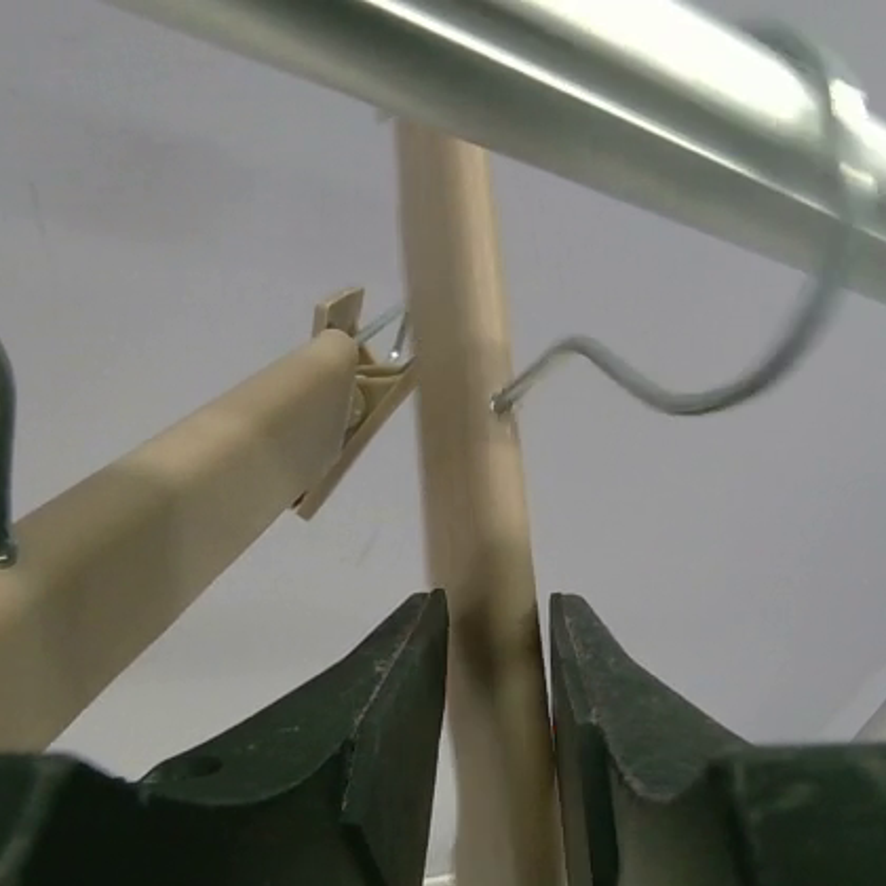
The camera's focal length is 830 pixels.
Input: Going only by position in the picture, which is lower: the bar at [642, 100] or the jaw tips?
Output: the jaw tips
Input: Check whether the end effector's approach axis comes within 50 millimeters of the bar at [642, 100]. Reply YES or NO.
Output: NO
